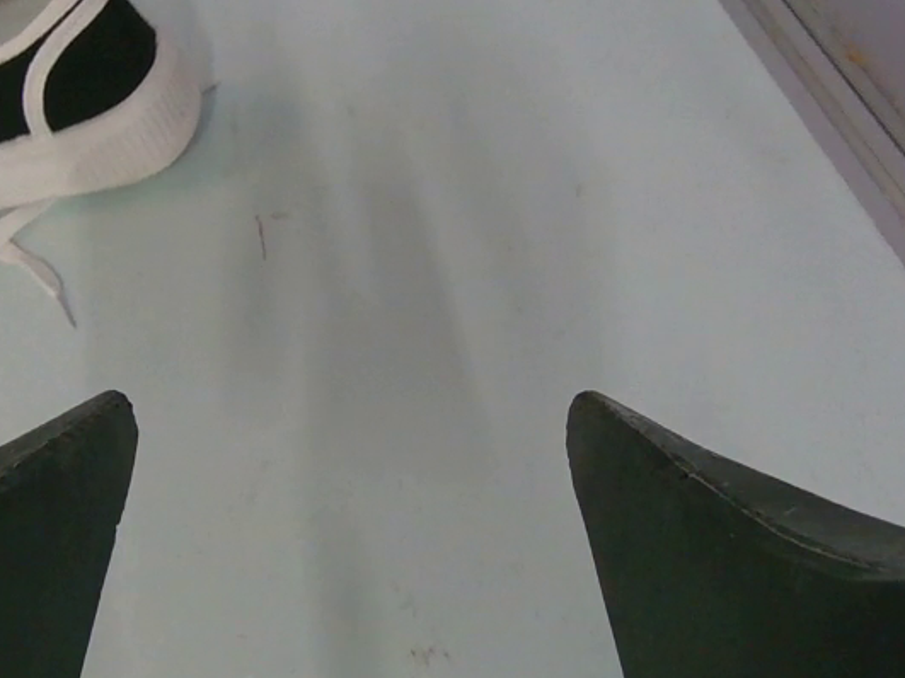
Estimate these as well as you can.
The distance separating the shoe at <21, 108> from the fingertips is 23.5 cm.
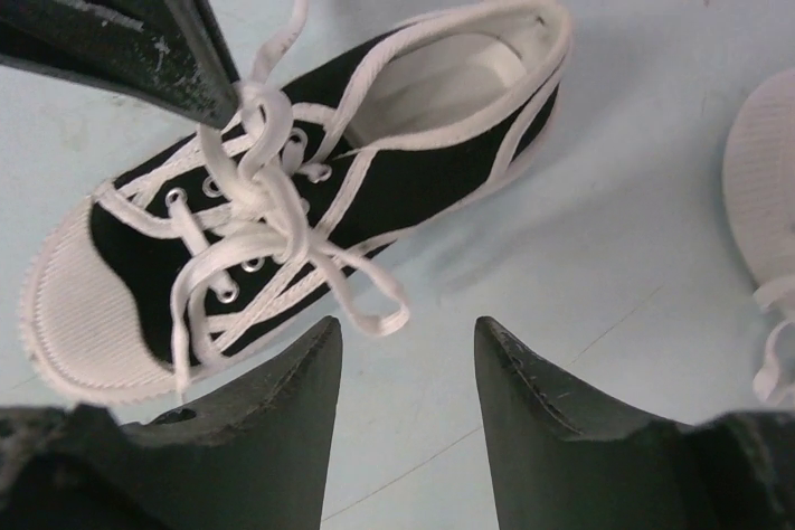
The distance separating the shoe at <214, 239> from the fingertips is 8.6 cm.
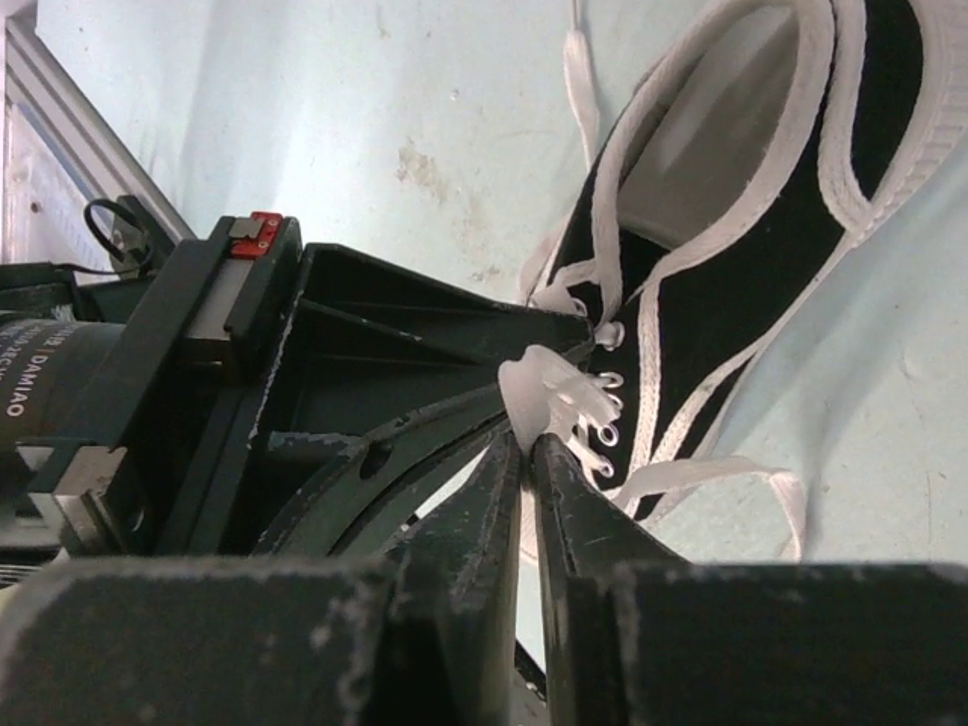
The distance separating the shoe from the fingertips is 8.4 cm.
